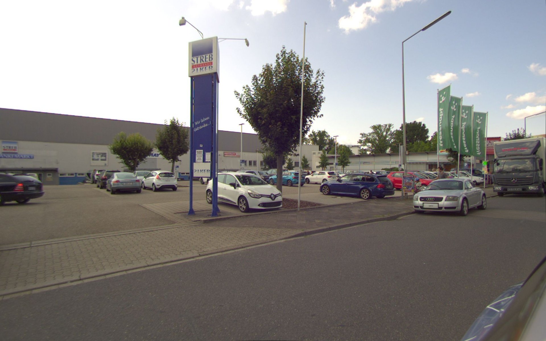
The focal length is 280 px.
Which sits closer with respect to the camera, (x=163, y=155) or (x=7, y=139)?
(x=163, y=155)

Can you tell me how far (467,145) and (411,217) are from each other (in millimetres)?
17783

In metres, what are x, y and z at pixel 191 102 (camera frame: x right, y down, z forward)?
(-2.80, -2.24, 10.18)

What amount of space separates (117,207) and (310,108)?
929cm

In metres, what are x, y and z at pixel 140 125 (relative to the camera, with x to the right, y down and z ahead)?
(-27.66, -8.69, 60.50)

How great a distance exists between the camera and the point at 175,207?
11.5m

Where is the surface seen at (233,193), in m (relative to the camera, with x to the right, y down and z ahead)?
(-1.44, 1.04, 11.39)

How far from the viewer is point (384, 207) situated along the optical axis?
12.3 m

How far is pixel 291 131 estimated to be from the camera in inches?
548

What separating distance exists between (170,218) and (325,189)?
422 inches

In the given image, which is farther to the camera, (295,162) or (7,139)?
(295,162)

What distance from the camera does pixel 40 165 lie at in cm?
5011

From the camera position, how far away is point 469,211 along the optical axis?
10.3 meters

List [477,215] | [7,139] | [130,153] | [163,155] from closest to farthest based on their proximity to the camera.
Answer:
[477,215] → [163,155] → [130,153] → [7,139]

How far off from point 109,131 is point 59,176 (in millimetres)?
11852

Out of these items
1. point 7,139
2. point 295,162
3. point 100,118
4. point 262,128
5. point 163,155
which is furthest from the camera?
point 295,162

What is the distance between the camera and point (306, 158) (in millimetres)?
68216

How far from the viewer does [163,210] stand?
1078cm

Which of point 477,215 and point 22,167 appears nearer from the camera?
point 477,215

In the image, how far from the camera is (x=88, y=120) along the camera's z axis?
54.6 metres

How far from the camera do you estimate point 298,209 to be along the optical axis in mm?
10944

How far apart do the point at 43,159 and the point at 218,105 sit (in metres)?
55.1

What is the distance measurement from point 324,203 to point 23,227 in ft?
36.5
